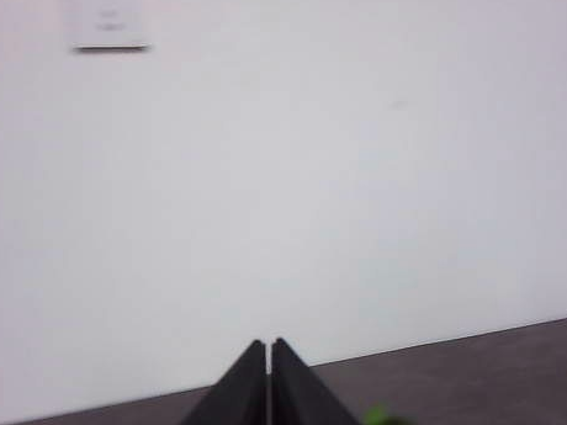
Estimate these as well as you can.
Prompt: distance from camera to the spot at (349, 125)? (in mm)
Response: approximately 788 mm

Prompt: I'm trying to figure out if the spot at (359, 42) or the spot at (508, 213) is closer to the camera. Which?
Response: the spot at (359, 42)

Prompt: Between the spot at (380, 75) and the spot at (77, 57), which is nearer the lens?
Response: the spot at (77, 57)

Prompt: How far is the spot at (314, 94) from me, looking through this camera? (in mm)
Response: approximately 764 mm

